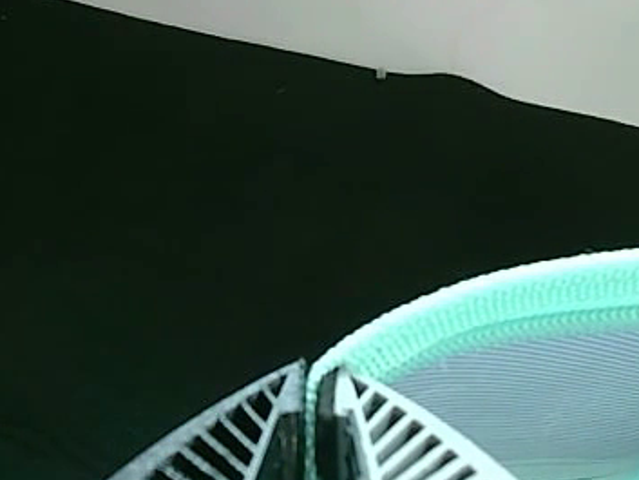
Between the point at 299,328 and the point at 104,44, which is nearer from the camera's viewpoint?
the point at 299,328

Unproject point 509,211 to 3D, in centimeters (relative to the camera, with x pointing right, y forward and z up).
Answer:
(10.2, 43.2, 1.6)

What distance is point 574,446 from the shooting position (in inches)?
6.60

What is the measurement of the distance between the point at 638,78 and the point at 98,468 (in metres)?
0.34

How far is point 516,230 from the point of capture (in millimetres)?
420

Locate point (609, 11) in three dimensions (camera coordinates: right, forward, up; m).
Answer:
(0.153, 0.427, 0.121)

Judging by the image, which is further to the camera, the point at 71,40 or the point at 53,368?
the point at 71,40

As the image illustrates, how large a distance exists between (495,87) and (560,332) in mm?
348

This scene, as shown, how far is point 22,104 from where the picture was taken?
0.53 metres

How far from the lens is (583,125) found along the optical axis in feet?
1.58

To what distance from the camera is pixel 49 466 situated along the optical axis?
33.6 cm

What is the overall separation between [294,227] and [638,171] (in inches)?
7.78

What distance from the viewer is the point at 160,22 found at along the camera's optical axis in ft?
1.75

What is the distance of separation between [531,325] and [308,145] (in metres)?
0.34

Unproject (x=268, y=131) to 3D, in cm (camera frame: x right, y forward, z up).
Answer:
(-3.0, 49.2, 6.4)

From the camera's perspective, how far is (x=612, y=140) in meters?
0.47

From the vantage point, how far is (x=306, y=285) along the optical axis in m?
0.40

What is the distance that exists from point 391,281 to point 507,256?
0.06 m

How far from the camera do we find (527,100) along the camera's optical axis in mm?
480

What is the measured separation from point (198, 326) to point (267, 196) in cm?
9.4
